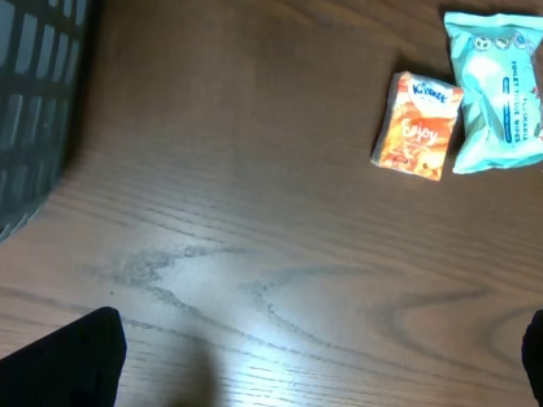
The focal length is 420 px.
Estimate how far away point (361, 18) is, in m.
0.326
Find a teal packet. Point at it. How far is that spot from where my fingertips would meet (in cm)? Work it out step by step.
Where the fingertips would meet: pixel (317, 333), depth: about 9.5 cm
Teal packet: pixel (495, 40), depth: about 31.0 cm
Forward = object depth - fingertip depth = 31.0 - 9.5 = 21.5 cm
Right of the fingertips: about 12.9 cm
Down from the fingertips: about -14.0 cm
Total distance = sqrt(forward^2 + right^2 + down^2) = sqrt(21.5^2 + 12.9^2 + (-14.0)^2) = 28.7 cm
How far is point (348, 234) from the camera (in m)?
0.347
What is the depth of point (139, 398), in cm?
33.6
